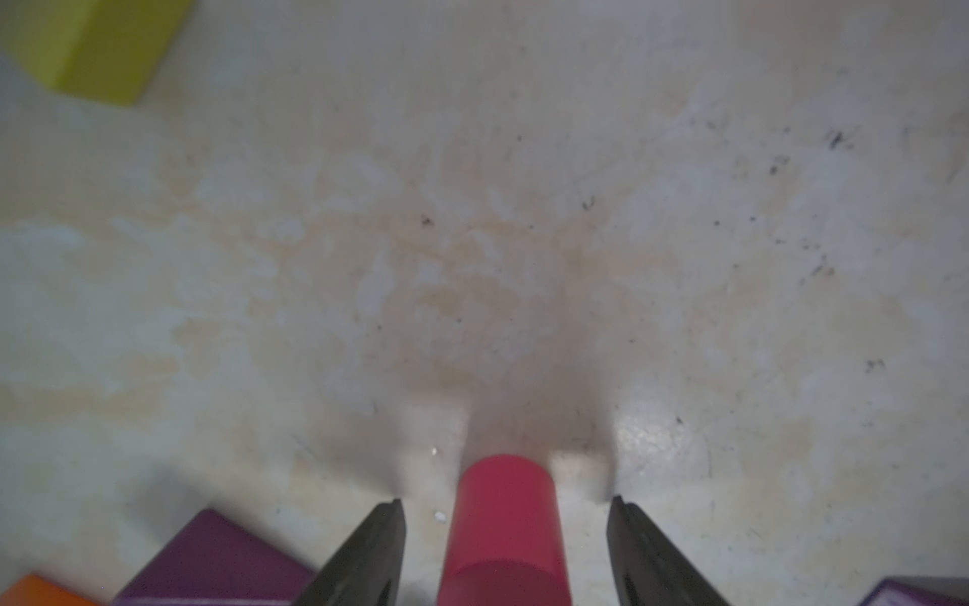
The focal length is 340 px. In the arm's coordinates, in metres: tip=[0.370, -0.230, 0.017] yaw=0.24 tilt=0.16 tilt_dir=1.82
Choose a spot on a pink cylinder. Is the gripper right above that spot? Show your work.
Pink cylinder: pixel (506, 529)
Going straight down, the gripper lands at: (496, 501)
Gap right in the picture ≈ 0.002 m
Gap up in the picture ≈ 0.018 m, ignoring height (the point only appears below the landing spot because of the viewpoint)
Picture right, in the arm's axes = (cos(yaw), sin(yaw)) = (cos(0.24), sin(0.24)) = (0.971, 0.238)
Picture up, in the arm's axes = (-sin(yaw), cos(yaw)) = (-0.238, 0.971)
Move = gap right · picture right + gap up · picture up = 0.002 · (0.971, 0.238) + 0.018 · (-0.238, 0.971) = (-0.002, 0.018) m
New position = tip + move = (0.370, -0.230) + (-0.002, 0.018) = (0.368, -0.212) m
Length of the move = √((-0.002)² + 0.018²) = 0.018 m
Lined up (within 0.02 m)? 0.018 < 0.02, so yes
